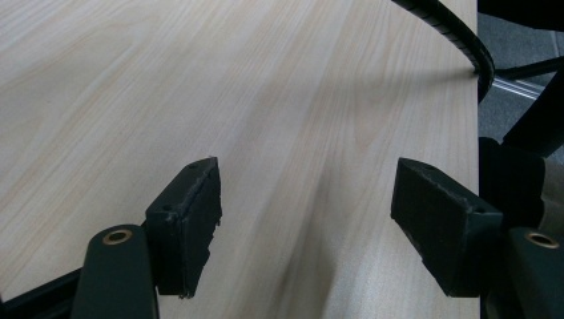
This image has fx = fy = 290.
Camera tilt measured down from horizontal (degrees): 60°
